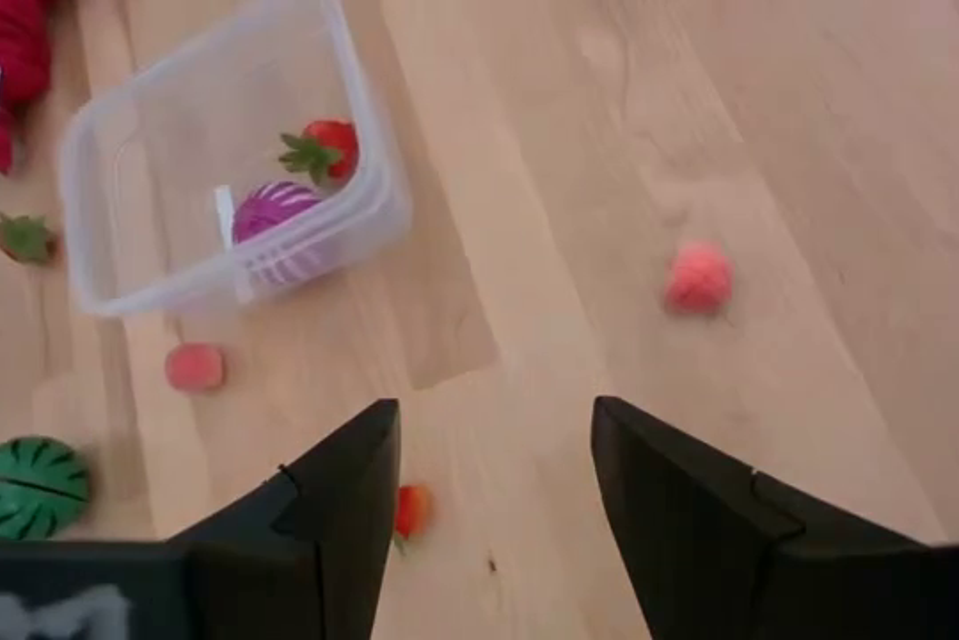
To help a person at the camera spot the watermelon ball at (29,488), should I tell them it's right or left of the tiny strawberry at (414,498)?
left
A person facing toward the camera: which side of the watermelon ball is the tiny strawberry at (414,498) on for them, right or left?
left
